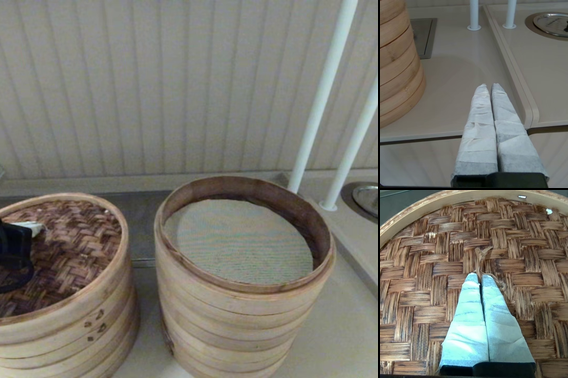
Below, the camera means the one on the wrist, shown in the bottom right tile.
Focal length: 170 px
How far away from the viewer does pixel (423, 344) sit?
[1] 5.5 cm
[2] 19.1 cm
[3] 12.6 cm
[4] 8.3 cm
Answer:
3
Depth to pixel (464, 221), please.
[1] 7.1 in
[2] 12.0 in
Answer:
1
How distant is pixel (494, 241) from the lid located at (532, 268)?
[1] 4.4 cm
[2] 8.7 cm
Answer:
1
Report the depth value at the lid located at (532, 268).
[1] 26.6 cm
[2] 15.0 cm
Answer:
2
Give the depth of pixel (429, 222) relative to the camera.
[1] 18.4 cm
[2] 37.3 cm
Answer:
1
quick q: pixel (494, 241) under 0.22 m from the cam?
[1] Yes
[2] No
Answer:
1
